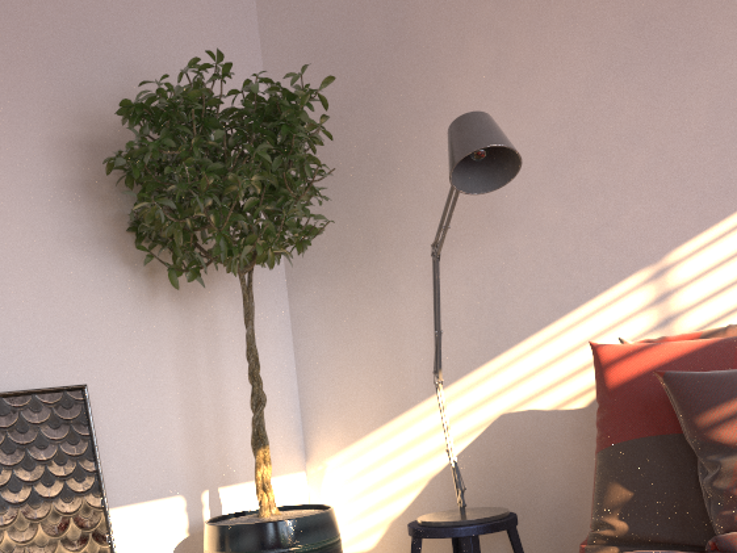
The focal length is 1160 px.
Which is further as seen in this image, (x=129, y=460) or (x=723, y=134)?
(x=129, y=460)

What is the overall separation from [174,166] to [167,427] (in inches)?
36.9

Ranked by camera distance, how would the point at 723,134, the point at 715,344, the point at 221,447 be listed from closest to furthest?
1. the point at 715,344
2. the point at 723,134
3. the point at 221,447

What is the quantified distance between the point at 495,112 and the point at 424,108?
0.29 meters

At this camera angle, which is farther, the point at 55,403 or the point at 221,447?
the point at 221,447

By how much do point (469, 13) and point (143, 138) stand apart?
3.71ft

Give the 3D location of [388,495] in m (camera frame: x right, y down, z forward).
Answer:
(0.07, 0.77, 4.07)

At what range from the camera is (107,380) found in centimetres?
370

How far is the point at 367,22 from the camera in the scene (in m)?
4.11

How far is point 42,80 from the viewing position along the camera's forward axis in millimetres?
3684

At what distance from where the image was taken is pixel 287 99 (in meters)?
3.62

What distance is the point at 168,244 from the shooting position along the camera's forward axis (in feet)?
12.1

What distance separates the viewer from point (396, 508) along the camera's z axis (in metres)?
4.05

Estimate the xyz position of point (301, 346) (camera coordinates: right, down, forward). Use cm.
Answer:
(-25, 26, 434)

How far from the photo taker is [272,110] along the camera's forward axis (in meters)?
3.64

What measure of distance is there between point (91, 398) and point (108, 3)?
1340 millimetres

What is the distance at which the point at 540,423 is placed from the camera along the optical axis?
3666mm

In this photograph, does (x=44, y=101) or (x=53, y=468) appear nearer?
(x=53, y=468)

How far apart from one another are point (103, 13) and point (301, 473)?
5.85ft

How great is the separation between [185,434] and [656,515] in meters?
1.85

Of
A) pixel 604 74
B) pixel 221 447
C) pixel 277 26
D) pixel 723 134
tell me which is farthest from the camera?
pixel 277 26

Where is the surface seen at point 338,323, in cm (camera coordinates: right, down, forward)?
(-11, 17, 422)

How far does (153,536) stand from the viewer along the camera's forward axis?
3753 mm
